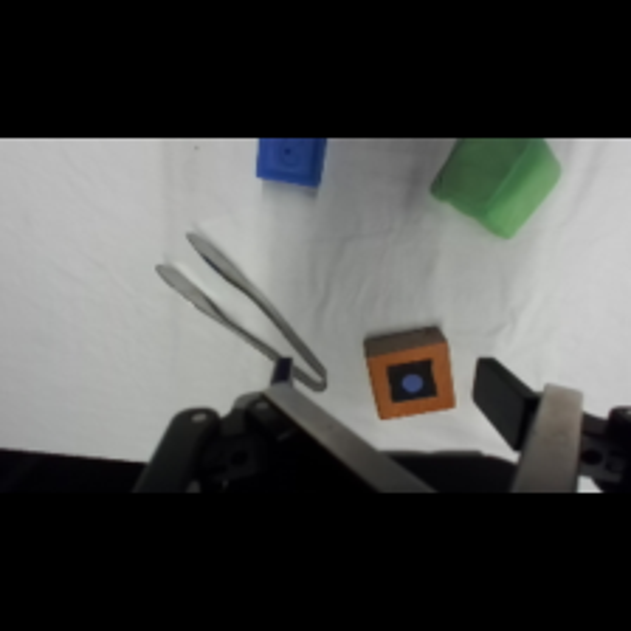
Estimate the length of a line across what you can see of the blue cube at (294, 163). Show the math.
Actual size ≈ 5.6 cm
Endpoints: (257, 163), (322, 163)
Size in pixels = 322 − 257 = 65 px
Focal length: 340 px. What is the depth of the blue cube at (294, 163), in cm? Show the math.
Distance from the camera = focal length × actual size / size in pixels = 340 × 5.6 / 65 = 29.3 cm
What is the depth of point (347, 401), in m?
0.434
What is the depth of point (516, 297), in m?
0.379
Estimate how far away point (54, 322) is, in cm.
41.0
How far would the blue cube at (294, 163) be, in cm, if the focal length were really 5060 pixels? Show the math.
Distance from the camera = focal length × actual size / size in pixels = 5060 × 5.6 / 65 = 435.9 cm
